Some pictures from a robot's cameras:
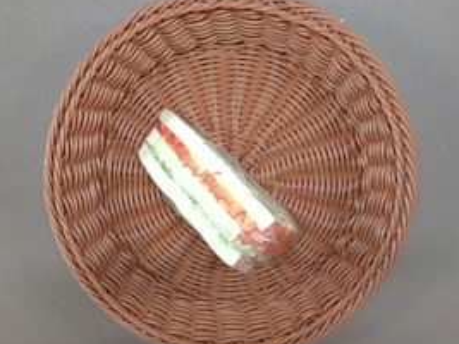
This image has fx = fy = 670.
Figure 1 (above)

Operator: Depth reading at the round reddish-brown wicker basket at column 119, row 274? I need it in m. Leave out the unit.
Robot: 0.564
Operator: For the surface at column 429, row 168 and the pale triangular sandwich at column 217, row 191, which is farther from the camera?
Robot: surface at column 429, row 168
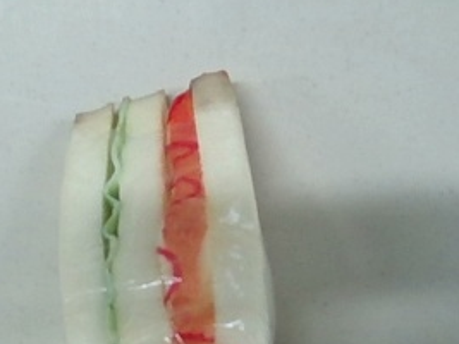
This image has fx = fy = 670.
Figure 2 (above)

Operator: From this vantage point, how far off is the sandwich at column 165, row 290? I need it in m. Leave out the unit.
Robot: 0.143
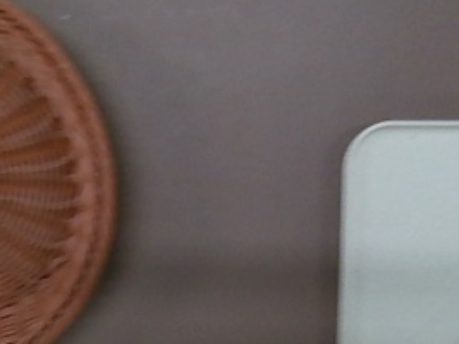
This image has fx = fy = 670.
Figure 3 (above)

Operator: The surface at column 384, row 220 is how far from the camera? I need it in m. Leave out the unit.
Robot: 0.512
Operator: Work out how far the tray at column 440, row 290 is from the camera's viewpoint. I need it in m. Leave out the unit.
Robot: 0.514
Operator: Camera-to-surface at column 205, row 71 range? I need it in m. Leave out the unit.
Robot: 0.510
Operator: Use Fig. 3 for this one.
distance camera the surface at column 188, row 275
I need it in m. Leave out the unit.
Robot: 0.521
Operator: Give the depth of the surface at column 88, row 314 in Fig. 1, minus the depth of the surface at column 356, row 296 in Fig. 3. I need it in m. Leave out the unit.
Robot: 0.082
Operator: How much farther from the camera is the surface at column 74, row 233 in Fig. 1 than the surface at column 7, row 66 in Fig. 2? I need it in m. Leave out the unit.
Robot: 0.339
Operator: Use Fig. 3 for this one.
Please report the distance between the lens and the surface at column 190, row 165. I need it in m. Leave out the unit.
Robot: 0.515
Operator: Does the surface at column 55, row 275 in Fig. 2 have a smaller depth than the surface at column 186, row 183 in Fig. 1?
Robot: yes
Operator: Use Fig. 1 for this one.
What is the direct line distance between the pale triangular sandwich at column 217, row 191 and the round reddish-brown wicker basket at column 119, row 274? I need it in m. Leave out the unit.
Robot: 0.137
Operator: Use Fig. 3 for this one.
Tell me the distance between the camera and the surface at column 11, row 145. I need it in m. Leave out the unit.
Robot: 0.502
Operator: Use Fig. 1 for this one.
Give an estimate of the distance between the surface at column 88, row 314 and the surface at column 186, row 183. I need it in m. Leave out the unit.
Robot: 0.181
